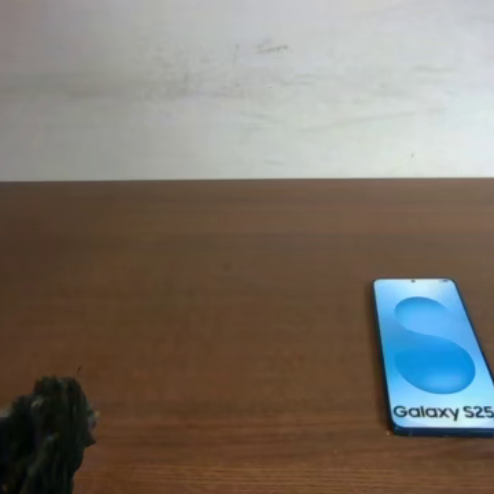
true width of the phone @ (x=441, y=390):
7.4 centimetres
